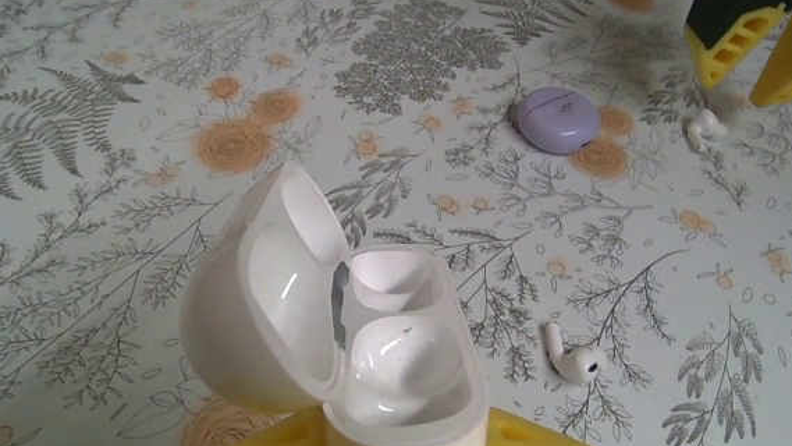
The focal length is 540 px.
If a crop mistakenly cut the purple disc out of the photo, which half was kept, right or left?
left
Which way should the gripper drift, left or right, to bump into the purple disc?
right
